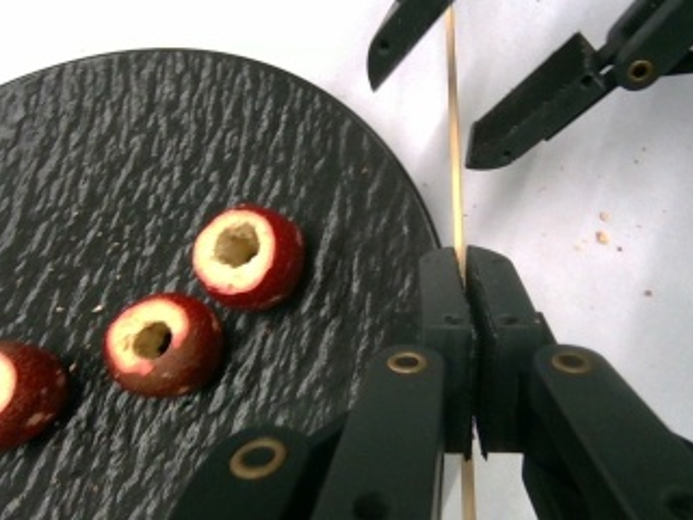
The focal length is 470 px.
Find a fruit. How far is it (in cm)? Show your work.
Location: (247, 254)
Endpoints: (198, 240), (299, 274)
Size in the image = sqrt((299 - 198)^2 + (274 - 240)^2) = 107 px
Actual size ≈ 3.0 cm
Distance from the camera = focal length * actual size / size in the image = 470 * 3.0 / 107 = 13.2 cm
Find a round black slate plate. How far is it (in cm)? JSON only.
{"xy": [122, 144], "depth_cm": 16.3}
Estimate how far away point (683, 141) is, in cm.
16.8
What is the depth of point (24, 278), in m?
0.15
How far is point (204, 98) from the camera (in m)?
0.16
